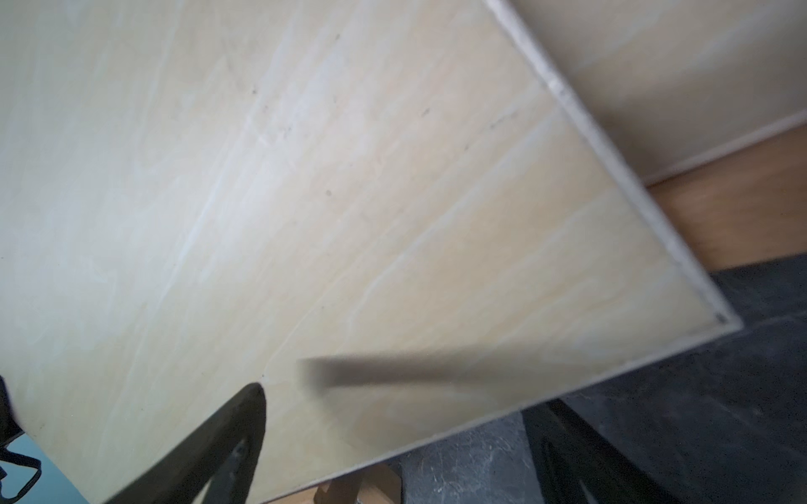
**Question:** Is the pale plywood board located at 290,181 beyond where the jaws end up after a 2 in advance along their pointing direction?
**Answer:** no

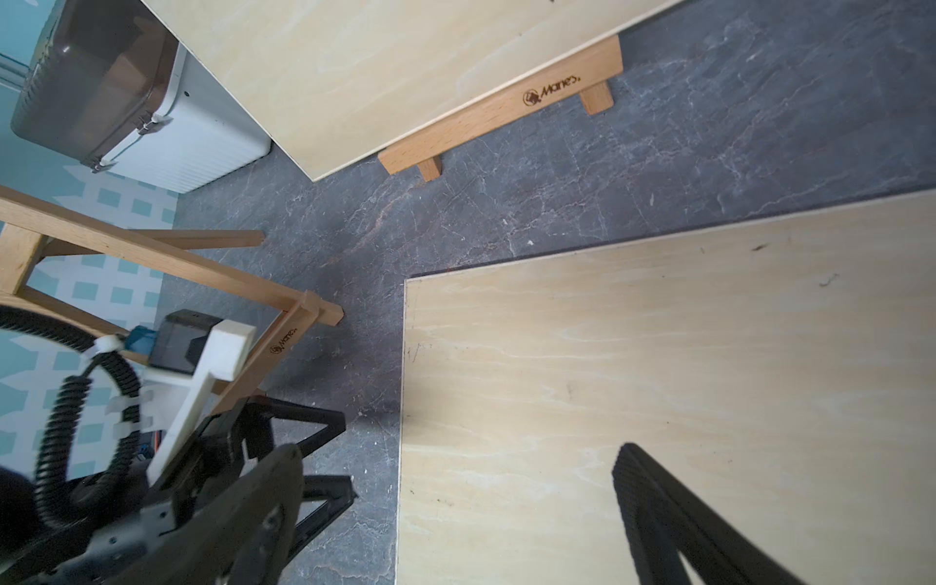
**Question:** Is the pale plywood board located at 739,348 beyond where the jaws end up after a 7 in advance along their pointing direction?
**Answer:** no

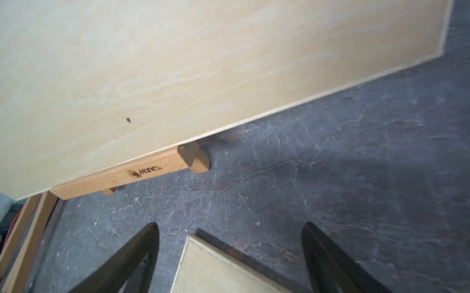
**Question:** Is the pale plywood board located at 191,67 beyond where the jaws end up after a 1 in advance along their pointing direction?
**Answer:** yes

